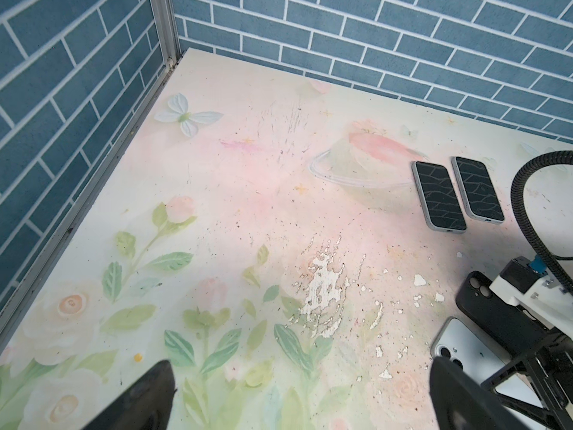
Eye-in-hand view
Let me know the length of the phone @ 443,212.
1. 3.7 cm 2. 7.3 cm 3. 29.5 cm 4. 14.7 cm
4

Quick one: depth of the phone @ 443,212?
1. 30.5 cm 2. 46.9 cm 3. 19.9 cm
2

